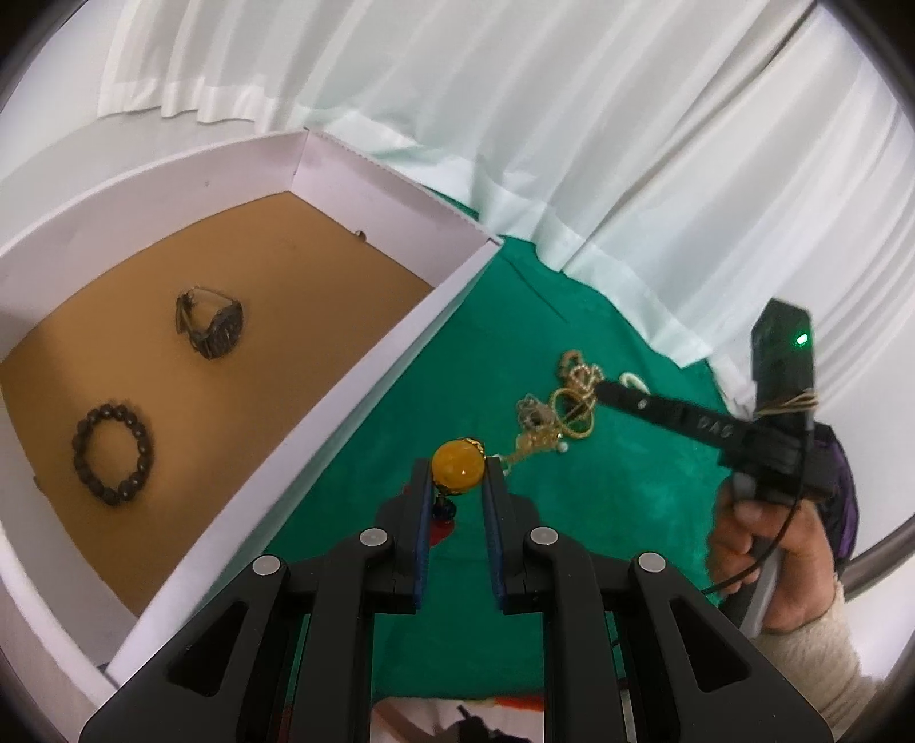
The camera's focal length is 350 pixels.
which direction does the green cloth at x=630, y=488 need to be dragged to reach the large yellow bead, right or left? Left.
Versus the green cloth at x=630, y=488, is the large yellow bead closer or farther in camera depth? Closer.
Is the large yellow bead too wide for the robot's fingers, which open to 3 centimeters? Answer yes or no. No.
